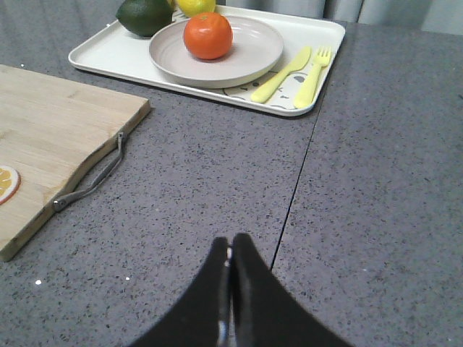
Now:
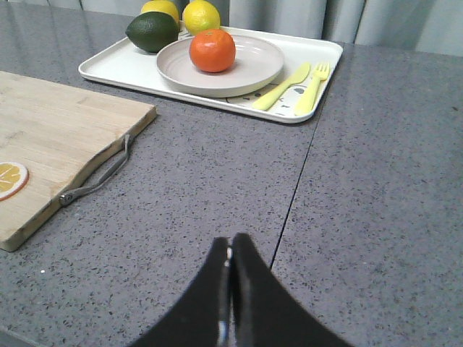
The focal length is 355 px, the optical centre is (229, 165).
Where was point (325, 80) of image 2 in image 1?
[326, 66]
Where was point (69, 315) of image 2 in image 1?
[66, 329]
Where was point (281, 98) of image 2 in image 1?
[280, 88]
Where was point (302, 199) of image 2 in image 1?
[301, 200]
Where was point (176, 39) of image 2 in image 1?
[170, 21]
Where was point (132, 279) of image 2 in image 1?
[128, 290]
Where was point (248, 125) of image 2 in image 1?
[246, 119]
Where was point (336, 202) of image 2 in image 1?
[336, 204]
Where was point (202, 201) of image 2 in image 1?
[199, 204]
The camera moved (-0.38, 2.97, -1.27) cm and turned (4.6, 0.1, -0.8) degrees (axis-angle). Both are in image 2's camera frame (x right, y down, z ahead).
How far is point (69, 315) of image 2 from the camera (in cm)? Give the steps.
In image 1: (66, 329)
Lens distortion: small
Without the rotation = (66, 329) rotated by (-4.6, -0.1, 0.8) degrees = (56, 363)
Shift in y = 363 - 315 = 48 px
Pixels from centre = 363 - 165 = 198 px
Depth = (focal length * move down - pixels from centre * move ahead) / shift = (355 * 2.97 - 198 * (-1.27)) / 48 = (1054.35 - (-251.46)) / 48 = 1305.81 / 48 = 27.2 cm
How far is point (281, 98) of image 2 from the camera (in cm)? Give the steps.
In image 1: (280, 88)
Lens distortion: small
Without the rotation = (280, 88) rotated by (-4.6, -0.1, 0.8) degrees = (280, 118)
Shift in y = 118 - 98 = 20 px
Pixels from centre = 118 - 165 = -47 px
Depth = (focal length * move down - pixels from centre * move ahead) / shift = (355 * 2.97 - (-47) * (-1.27)) / 20 = (1054.35 - 59.69) / 20 = 994.66 / 20 = 49.7 cm
